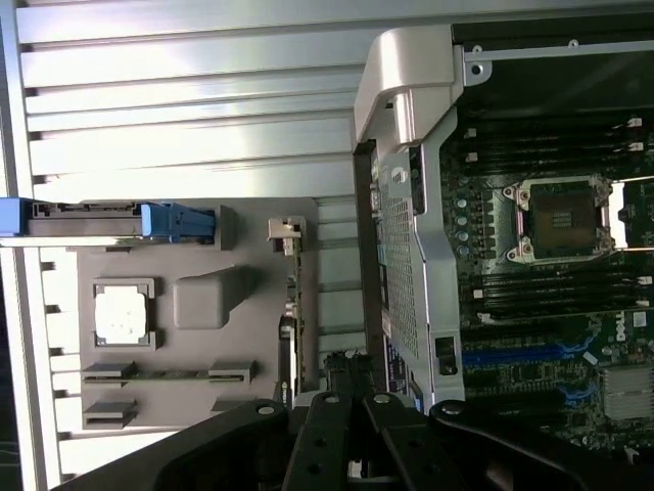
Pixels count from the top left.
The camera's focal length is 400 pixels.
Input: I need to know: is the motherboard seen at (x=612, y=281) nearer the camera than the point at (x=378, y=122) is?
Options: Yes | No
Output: No
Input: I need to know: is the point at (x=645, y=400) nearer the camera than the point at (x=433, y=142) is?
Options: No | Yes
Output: No
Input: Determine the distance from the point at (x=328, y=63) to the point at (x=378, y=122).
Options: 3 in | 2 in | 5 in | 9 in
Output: 5 in
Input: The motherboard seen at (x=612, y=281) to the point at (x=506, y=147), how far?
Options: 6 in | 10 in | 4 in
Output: 6 in
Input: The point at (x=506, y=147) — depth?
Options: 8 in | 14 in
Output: 14 in
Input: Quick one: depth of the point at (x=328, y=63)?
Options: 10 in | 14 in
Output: 14 in
